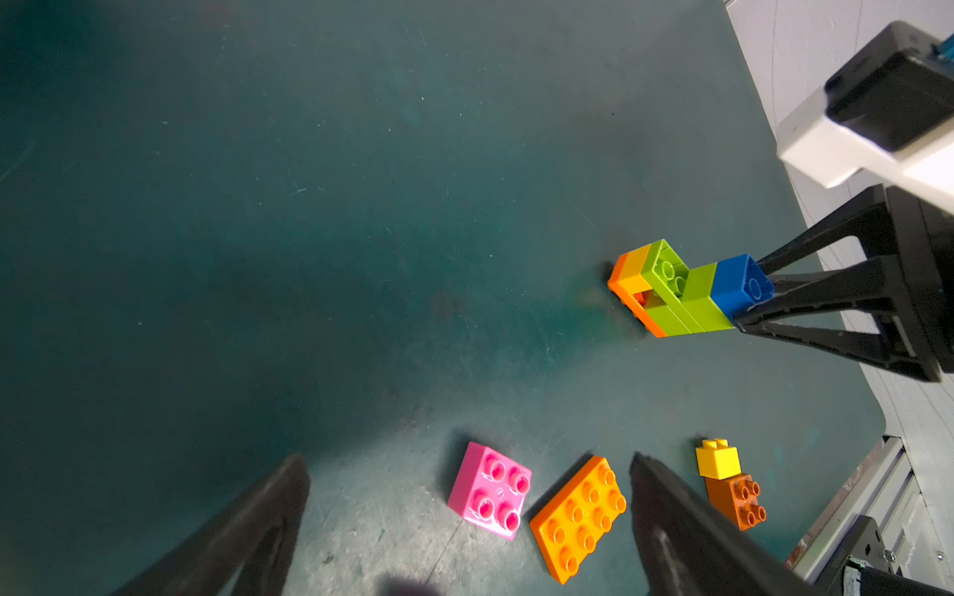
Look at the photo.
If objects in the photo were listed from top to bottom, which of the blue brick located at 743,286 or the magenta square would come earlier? the blue brick
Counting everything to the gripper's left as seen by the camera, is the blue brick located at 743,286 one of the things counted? no
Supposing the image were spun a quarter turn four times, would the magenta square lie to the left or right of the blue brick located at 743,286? left
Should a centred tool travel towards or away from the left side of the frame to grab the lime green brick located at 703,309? away from
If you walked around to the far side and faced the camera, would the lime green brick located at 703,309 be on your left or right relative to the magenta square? left
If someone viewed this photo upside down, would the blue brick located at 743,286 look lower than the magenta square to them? yes
